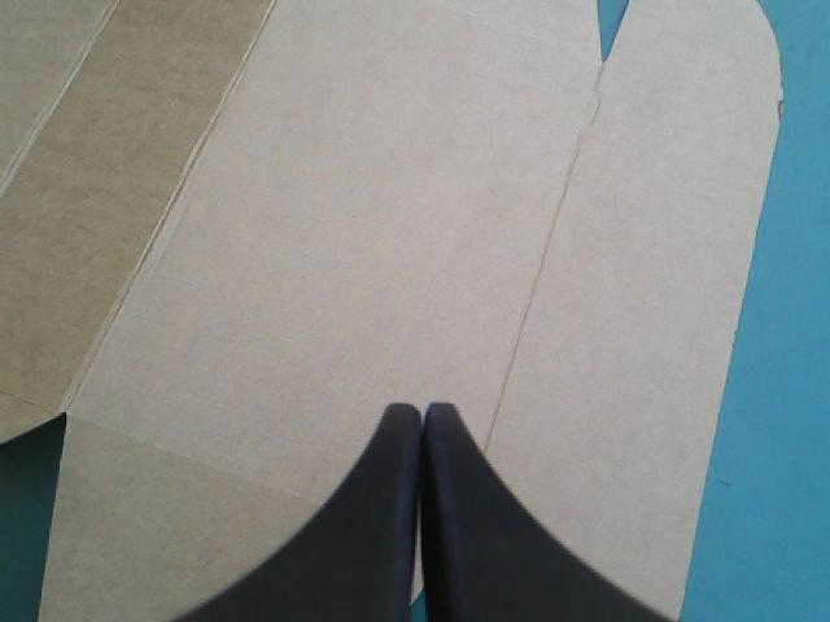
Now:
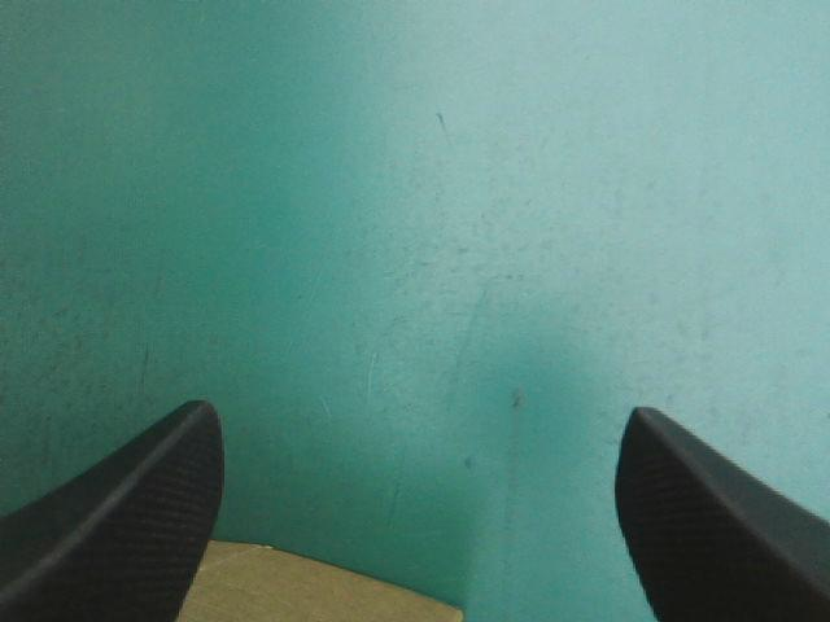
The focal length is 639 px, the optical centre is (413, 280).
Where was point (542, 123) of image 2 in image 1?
out of view
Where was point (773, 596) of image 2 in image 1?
on the gripper
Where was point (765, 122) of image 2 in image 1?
out of view
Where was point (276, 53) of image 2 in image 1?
out of view
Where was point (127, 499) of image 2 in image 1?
on the gripper
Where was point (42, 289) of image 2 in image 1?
out of view
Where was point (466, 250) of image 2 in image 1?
out of view
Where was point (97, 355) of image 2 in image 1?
out of view
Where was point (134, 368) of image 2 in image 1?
out of view
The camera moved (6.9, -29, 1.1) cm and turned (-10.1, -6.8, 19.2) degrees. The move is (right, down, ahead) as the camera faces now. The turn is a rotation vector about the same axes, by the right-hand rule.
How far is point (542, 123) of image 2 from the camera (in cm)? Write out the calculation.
Same point in image 1: out of view, so can't triangulate
Estimated depth: about 31.9 cm
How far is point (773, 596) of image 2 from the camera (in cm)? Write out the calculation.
Same point in image 1: it moves with the camera, so can't triangulate
Estimated depth: about 7.3 cm
